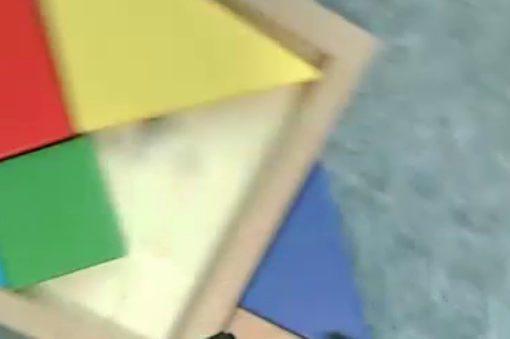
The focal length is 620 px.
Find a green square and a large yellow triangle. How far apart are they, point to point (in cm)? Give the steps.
Green square: at (44, 201), depth ≈ 17.3 cm
Large yellow triangle: at (145, 46), depth ≈ 16.9 cm
Offset in the image plane ≈ 5.1 cm
Depth offset = 17.3 - 16.9 = 0.4 cm
Straight-line distance = √(offset in the image plane² + depth offset²) = √(5.1² + 0.4²) = 5.1 cm
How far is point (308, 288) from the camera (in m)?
0.180
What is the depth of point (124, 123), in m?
0.173
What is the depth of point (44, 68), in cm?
16.8
